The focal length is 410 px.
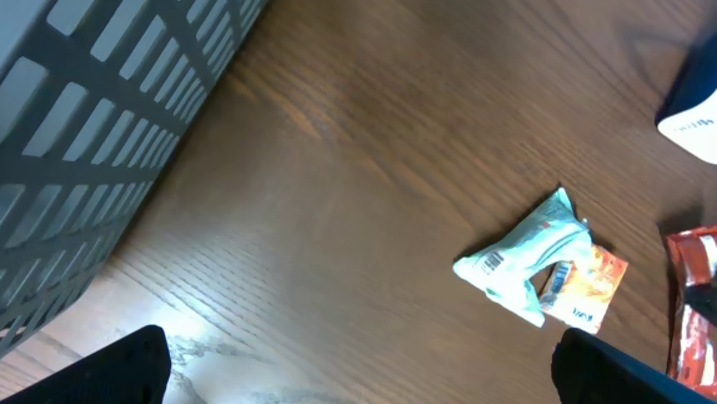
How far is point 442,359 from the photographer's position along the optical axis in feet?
1.206

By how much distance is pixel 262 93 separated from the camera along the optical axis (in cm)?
34.2

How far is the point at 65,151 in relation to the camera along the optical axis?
150 millimetres

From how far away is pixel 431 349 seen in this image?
14.41 inches

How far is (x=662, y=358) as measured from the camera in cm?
40.5

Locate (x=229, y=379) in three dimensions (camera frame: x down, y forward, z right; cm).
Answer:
(14.9, 33.7, -10.9)

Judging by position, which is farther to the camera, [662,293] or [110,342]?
[662,293]

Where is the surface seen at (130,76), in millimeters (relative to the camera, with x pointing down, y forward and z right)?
(-51, 164, -93)

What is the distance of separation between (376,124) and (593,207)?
0.228 meters

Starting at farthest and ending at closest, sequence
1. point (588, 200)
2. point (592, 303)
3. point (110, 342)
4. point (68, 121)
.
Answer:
1. point (588, 200)
2. point (592, 303)
3. point (110, 342)
4. point (68, 121)

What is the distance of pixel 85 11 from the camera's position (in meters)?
0.114

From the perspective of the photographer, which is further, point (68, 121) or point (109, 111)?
point (109, 111)

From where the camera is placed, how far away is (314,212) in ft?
1.145

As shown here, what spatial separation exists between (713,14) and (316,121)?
1.386ft

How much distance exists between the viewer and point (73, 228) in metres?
0.200

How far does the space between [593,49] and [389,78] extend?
0.682 ft

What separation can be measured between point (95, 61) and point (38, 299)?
0.152m

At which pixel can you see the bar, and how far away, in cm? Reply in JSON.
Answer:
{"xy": [696, 307], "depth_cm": 36.2}

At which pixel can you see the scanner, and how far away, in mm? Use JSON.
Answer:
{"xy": [712, 94], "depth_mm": 344}
